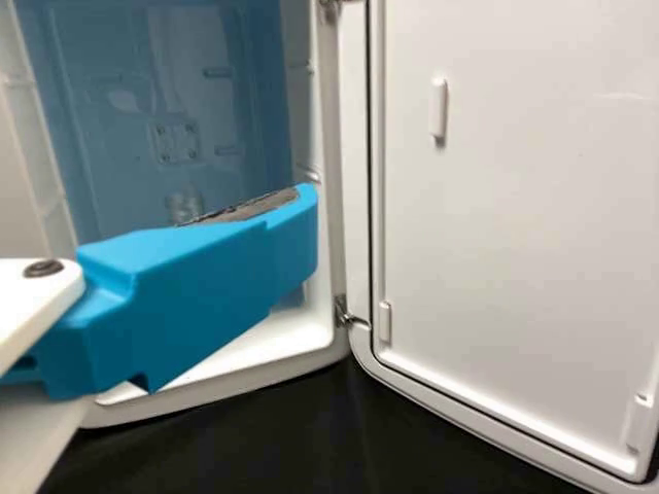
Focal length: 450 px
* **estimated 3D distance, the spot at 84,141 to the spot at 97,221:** 9 centimeters
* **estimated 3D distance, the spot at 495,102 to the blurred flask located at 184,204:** 28 centimeters
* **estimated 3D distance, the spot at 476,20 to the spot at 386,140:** 10 centimeters
